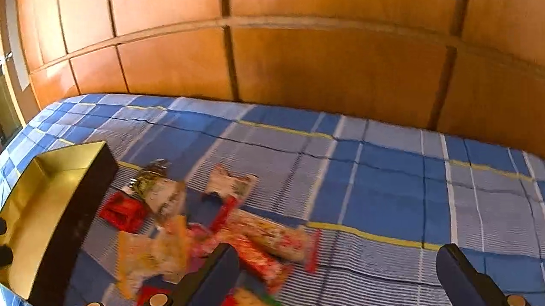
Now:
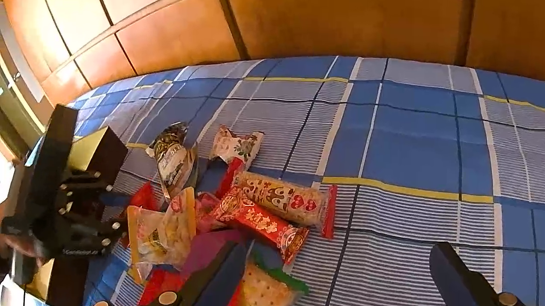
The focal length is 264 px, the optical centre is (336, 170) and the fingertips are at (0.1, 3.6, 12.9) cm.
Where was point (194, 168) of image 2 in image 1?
[190, 200]
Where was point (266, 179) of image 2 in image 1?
[259, 219]
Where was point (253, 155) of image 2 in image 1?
[246, 195]
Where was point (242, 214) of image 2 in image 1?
[235, 246]
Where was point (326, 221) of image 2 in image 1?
[310, 259]
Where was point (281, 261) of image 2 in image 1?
[267, 290]
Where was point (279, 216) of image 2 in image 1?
[268, 252]
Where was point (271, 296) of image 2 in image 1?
out of view
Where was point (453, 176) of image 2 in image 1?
[418, 228]
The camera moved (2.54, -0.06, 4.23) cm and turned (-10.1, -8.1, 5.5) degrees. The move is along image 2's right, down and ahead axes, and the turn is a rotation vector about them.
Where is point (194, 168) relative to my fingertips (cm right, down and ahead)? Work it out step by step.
Match in image 1: (190, 200)
Lens distortion: significant, but it mostly cancels in the depth
With the camera's turn undone = (190, 200) rotated by (10.1, 8.1, -5.5) degrees = (238, 164)
Shift in x = 238 − 194 = 44 px
Pixels from centre = 238 − 336 = -98 px
Depth = (focal length × move right − pixels from centre × move ahead) ÷ shift = (264 × 2.54 − (-98) × 4.23) ÷ 44 = (670.56 − (-414.54)) ÷ 44 = 1085.1 ÷ 44 = 24.7 cm
Right of the camera ≈ -14.8 cm
Down from the camera ≈ -0.2 cm
Offset = (right, down, depth) − fingertips = (-14.8, -0.2, 24.7) − (0.1, 3.6, 12.9) = (-14.9, -3.8, 11.8) cm
Between the fingers? no
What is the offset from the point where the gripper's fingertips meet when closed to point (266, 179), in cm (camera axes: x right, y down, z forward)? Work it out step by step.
Match in image 1: (259, 219)
Lens distortion: small
With the camera's turn undone = (259, 219) rotated by (10.1, 8.1, -5.5) degrees = (302, 176)
Shift in x = 302 − 266 = 36 px
Pixels from centre = 302 − 336 = -34 px
Depth = (focal length × move right − pixels from centre × move ahead) ÷ shift = (264 × 2.54 − (-34) × 4.23) ÷ 36 = (670.56 − (-143.82)) ÷ 36 = 814.38 ÷ 36 = 22.6 cm
Right of the camera = (x − centre x) × depth ÷ focal length = (266 − 336) × 22.6 ÷ 264 = -6.0 cm
Down from the camera = (y − centre y) × depth ÷ focal length = (179 − 170) × 22.6 ÷ 264 = 0.8 cm
Offset = (right, down, depth) − fingertips = (-6.0, 0.8, 22.6) − (0.1, 3.6, 12.9) = (-6.1, -2.8, 9.7) cm
Between the fingers? no
